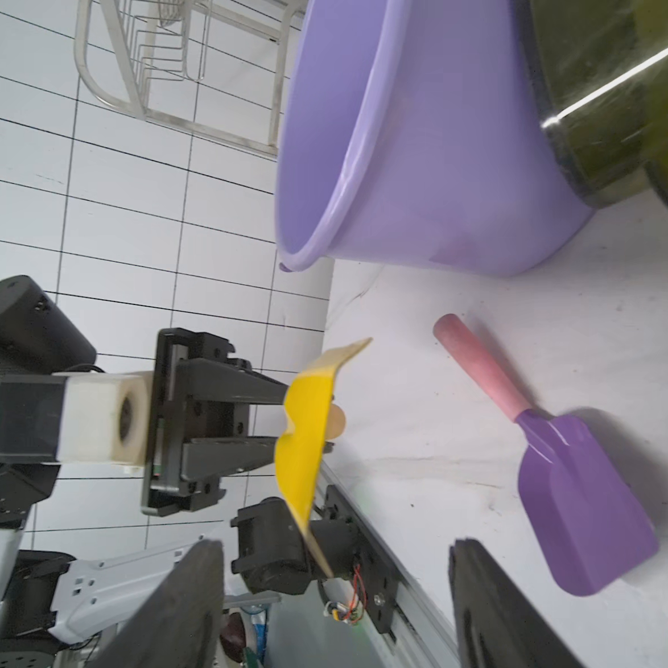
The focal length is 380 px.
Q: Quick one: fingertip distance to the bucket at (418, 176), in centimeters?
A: Approx. 16 cm
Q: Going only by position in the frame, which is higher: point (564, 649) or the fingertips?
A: The fingertips
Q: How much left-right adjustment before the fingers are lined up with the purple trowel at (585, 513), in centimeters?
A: Right 14 cm
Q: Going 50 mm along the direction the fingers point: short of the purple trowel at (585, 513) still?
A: Yes
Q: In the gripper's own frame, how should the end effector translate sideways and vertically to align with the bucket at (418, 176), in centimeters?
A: Right 4 cm, up 7 cm
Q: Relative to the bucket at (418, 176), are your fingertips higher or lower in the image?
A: Lower
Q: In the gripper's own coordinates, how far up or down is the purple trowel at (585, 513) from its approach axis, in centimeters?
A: Down 9 cm
